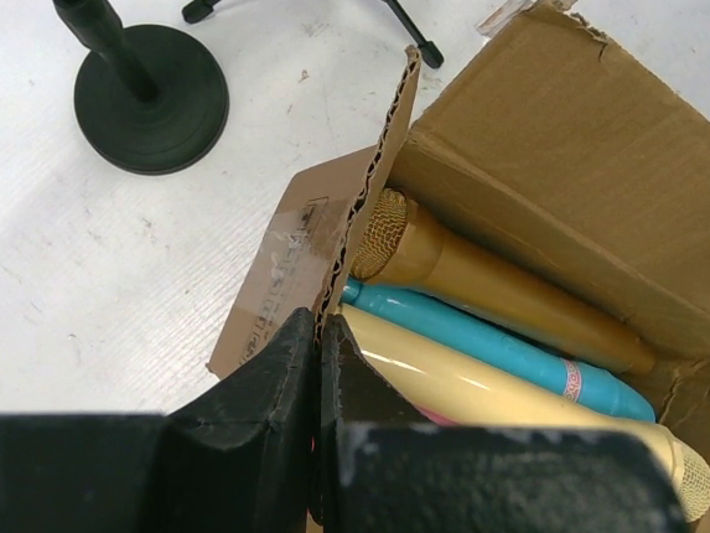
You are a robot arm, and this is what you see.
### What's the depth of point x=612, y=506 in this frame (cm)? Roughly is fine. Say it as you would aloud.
Three centimetres.

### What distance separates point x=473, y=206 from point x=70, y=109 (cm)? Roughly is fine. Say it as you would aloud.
Thirty-one centimetres.

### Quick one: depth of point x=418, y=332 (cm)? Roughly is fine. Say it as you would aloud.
Twenty-seven centimetres.

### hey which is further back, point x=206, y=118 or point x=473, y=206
Point x=206, y=118.

